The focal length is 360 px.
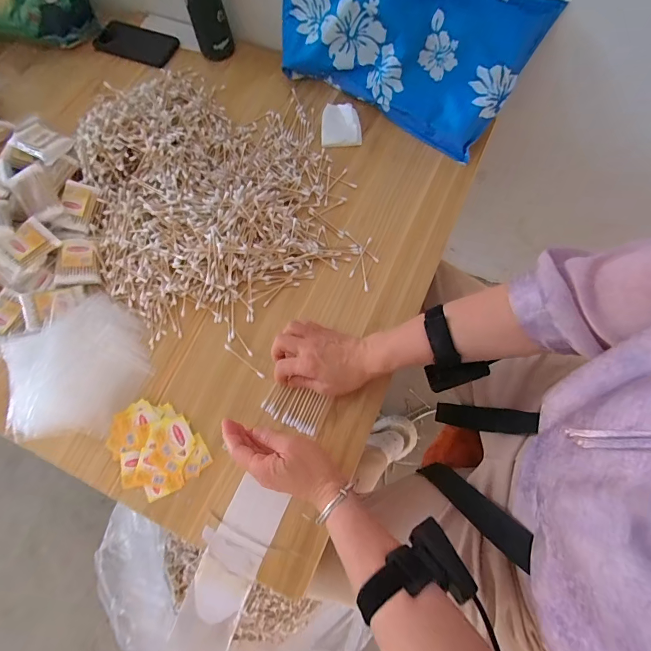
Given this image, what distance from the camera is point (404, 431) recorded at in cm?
84.0

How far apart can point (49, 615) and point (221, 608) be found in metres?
0.89

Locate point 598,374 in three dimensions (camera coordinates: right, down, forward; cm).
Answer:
(21.8, 3.9, 28.8)

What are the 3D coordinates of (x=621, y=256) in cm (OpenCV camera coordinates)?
(23.4, -5.5, 28.4)

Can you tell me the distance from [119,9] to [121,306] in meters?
0.60

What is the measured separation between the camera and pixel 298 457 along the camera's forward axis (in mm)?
362

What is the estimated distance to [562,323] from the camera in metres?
0.31

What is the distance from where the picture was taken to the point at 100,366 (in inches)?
18.24

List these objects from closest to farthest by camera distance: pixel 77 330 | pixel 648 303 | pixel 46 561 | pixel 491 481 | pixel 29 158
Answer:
pixel 648 303
pixel 491 481
pixel 77 330
pixel 29 158
pixel 46 561

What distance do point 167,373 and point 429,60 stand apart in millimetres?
571

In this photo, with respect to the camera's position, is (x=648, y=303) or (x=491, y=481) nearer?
(x=648, y=303)

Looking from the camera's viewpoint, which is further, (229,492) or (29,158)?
(29,158)

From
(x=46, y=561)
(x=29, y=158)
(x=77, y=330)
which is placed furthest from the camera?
(x=46, y=561)

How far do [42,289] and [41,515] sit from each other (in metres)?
0.77

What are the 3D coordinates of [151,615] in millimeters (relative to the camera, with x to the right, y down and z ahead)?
(-323, 541, 670)

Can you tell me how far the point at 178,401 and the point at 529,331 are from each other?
0.41 m

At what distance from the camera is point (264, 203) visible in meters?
0.53

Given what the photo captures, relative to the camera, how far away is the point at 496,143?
638mm

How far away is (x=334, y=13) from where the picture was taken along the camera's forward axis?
52.4cm

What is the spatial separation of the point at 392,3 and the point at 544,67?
0.730 feet

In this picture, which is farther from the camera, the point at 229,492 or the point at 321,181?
the point at 321,181

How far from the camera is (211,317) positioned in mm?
501

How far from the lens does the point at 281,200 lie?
0.54 m
